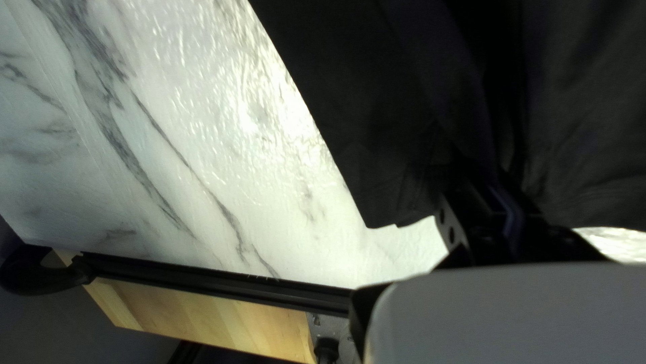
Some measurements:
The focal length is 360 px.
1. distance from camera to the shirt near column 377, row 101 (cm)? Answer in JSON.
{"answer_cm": 17.9}
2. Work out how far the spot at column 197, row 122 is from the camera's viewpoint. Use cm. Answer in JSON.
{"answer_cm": 22.9}
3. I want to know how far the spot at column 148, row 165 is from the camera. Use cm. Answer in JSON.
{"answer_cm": 26.5}
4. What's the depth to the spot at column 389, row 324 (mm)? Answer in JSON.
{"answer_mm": 69}
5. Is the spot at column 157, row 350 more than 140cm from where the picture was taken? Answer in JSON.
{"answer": false}
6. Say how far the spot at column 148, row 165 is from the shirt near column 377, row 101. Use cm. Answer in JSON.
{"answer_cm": 17.8}
